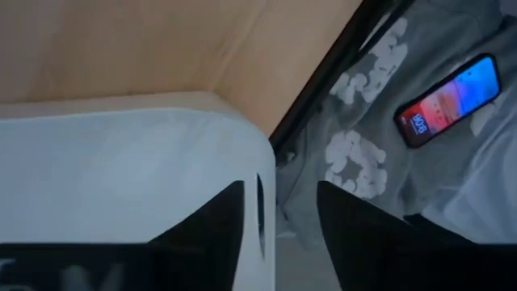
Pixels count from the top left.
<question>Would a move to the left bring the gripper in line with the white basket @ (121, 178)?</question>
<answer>Yes</answer>
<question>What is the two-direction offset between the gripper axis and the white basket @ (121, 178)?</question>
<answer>4.4in to the left, 1.2in down</answer>
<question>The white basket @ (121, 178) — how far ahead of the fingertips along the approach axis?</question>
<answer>2.9in</answer>
